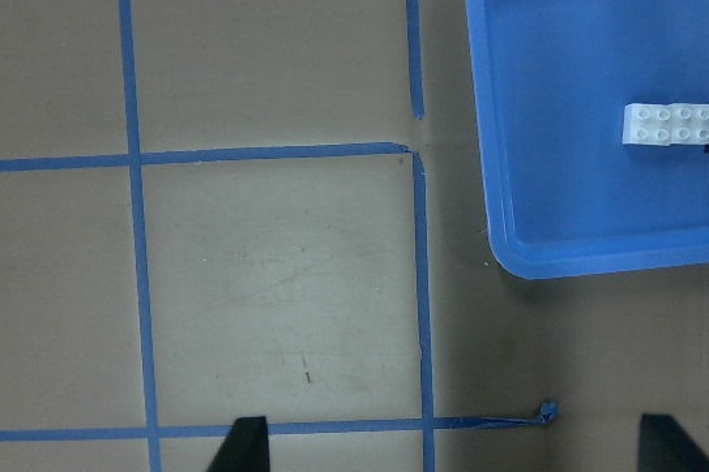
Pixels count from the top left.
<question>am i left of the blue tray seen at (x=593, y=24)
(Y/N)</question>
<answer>Y.</answer>
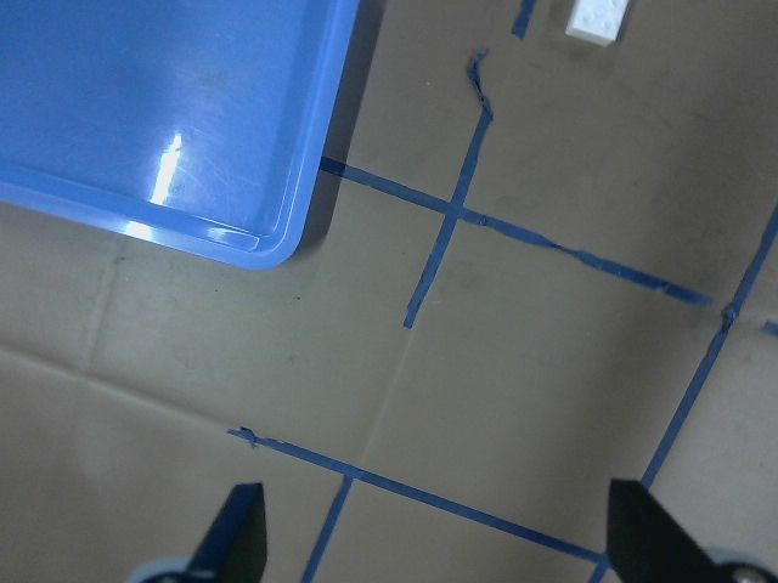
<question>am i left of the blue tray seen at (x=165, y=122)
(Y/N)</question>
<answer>N.</answer>
